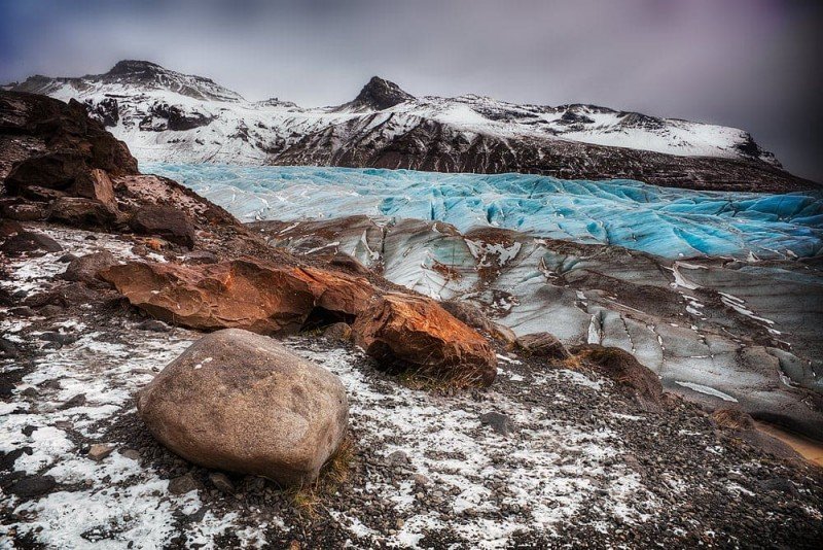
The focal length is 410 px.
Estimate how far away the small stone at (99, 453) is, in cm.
380.7
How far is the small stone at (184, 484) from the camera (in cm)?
359.0
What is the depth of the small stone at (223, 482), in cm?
361.9
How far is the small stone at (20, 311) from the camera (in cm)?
621.5
